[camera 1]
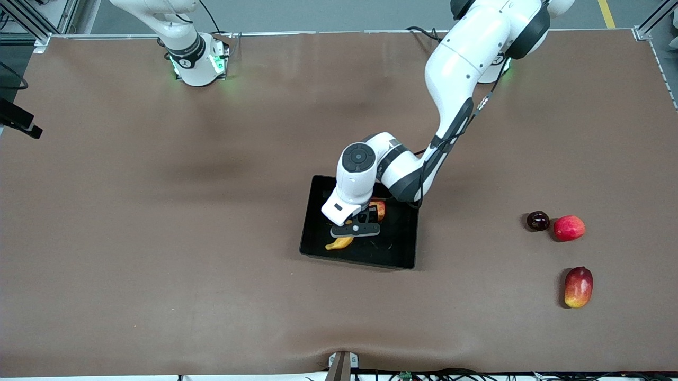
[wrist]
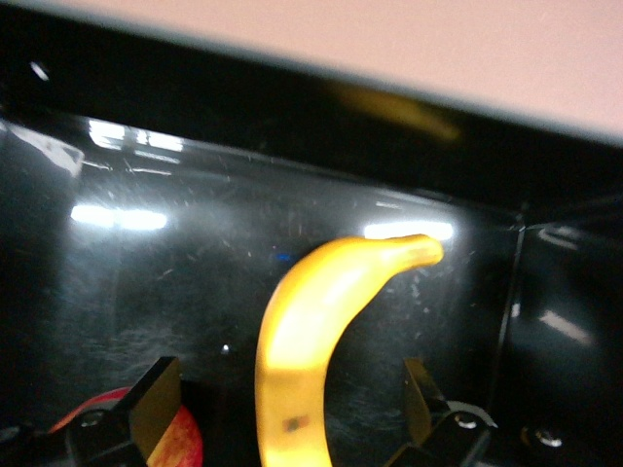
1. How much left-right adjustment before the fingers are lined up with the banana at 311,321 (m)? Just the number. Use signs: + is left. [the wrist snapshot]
-0.01
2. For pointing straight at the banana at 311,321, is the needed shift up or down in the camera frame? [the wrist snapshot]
up
